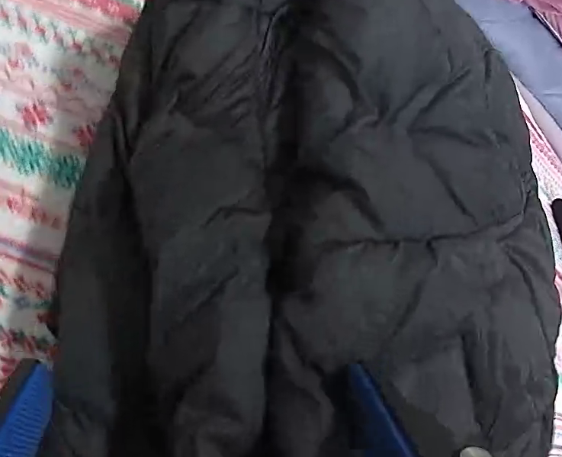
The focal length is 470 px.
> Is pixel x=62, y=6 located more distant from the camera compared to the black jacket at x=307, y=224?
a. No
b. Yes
b.
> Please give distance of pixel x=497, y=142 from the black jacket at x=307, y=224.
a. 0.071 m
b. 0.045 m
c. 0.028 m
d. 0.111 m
d.
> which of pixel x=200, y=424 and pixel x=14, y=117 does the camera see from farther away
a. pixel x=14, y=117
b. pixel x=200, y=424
a.
